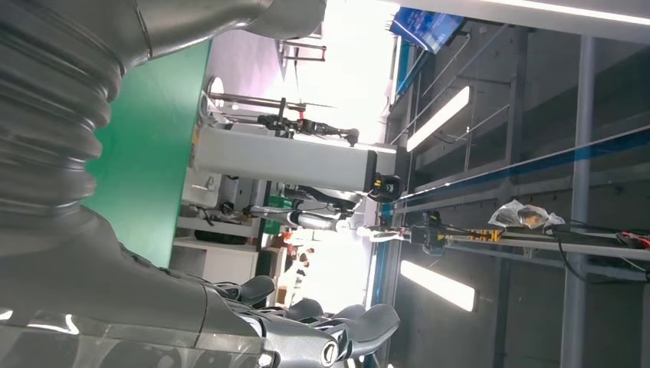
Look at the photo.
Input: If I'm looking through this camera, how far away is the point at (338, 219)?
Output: Somewhere near 70.2 inches.
